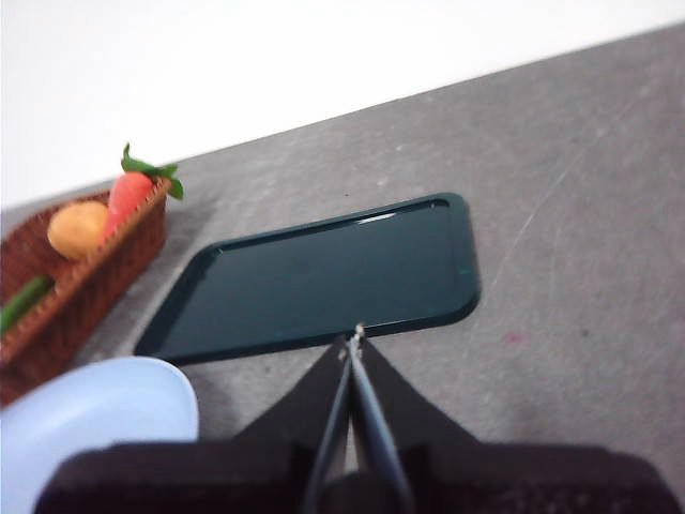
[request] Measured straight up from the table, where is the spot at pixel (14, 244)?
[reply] Approximately 2.2 inches.
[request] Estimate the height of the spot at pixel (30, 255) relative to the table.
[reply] Approximately 1.5 inches.
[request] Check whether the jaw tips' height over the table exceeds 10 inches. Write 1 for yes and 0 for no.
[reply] 0.
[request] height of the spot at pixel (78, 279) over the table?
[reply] Approximately 2.3 inches.
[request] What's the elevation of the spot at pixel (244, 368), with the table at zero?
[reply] Approximately 0.0 inches.
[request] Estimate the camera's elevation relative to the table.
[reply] Approximately 8.3 inches.
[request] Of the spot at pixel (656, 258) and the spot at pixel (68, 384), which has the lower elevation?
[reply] The spot at pixel (656, 258).
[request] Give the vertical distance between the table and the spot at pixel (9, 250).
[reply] Approximately 2.2 inches.
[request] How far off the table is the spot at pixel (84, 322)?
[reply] Approximately 0.7 inches.
